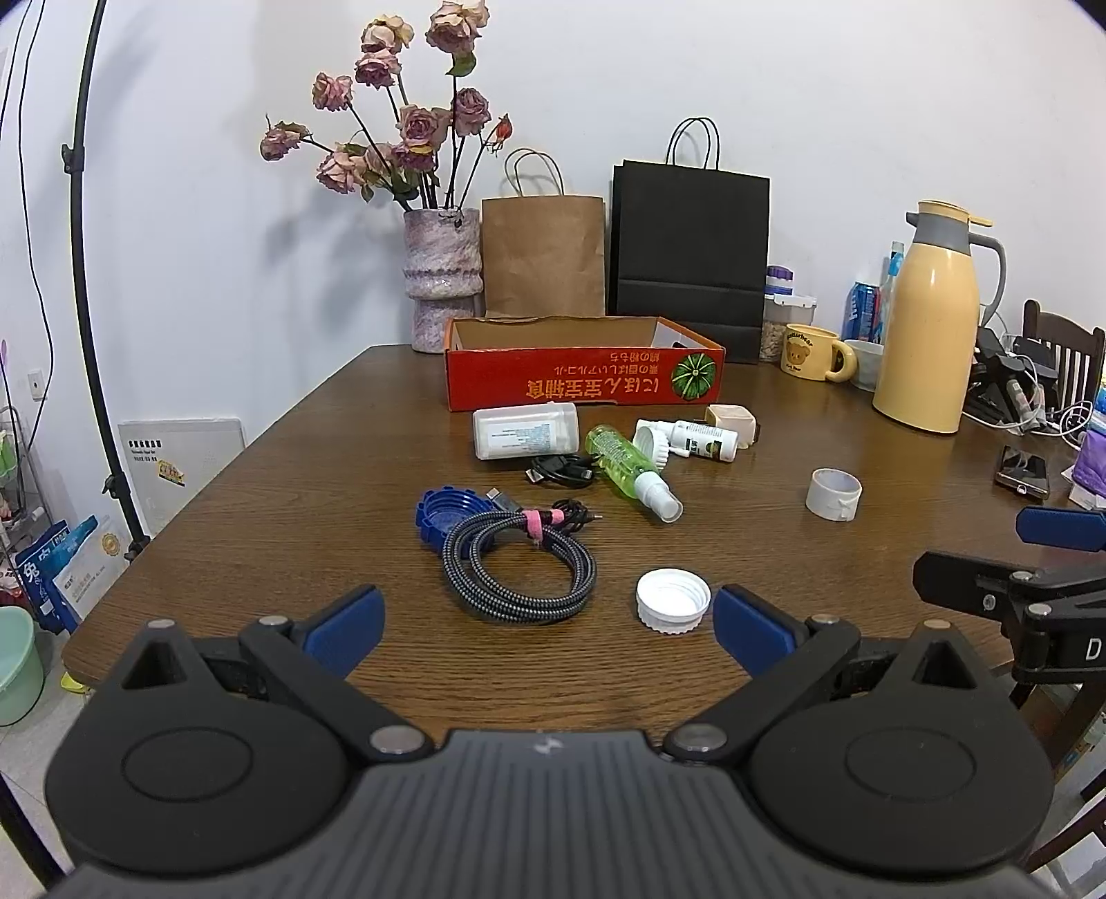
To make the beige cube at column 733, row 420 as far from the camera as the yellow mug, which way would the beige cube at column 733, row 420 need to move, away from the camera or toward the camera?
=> away from the camera
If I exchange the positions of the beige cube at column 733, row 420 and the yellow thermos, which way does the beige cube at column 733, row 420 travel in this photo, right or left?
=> right
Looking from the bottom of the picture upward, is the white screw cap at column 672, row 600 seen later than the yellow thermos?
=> no
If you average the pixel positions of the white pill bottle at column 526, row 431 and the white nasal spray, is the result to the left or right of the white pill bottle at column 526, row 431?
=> right
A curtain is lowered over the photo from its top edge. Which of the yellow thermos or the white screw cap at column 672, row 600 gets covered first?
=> the yellow thermos
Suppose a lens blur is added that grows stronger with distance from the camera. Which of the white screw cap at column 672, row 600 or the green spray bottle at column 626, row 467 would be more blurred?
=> the green spray bottle
